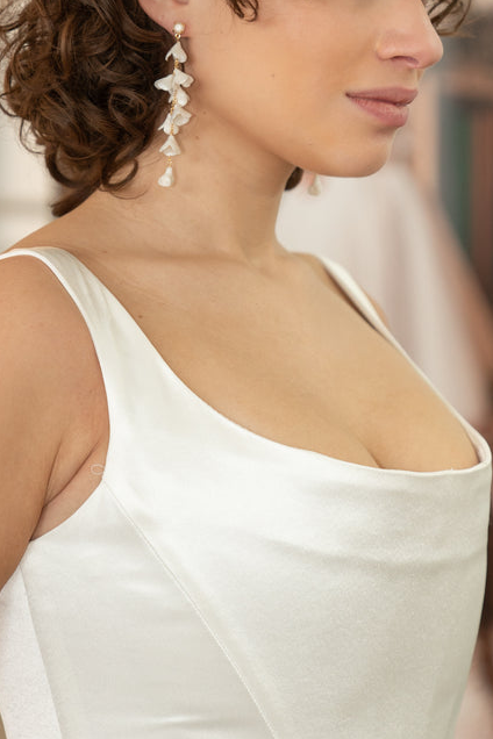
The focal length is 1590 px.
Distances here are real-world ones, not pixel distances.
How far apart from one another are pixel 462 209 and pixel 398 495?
152 centimetres

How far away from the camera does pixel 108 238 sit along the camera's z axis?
124 centimetres

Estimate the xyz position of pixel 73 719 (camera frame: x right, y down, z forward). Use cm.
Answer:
(-12, 25, 117)

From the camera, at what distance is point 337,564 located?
3.81 ft

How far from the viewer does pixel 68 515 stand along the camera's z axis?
111 centimetres

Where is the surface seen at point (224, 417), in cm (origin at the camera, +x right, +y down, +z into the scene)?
(-2, 3, 115)

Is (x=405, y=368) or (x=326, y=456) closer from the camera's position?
(x=326, y=456)

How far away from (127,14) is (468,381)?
1.52 m

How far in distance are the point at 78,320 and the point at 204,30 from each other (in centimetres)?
25

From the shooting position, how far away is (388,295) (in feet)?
8.70

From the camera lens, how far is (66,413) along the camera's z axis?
3.60 feet

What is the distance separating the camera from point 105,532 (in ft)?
3.63

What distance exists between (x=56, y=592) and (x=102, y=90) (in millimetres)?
401

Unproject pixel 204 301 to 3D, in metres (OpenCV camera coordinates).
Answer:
(-0.03, -0.05, 1.24)

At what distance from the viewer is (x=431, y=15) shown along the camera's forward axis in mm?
1475

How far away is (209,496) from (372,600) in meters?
0.16

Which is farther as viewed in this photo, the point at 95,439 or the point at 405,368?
the point at 405,368

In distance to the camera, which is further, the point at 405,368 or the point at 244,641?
the point at 405,368

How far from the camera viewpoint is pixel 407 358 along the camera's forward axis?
1.42m

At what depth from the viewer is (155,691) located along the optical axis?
1.14 meters

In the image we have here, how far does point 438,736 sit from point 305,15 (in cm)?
58
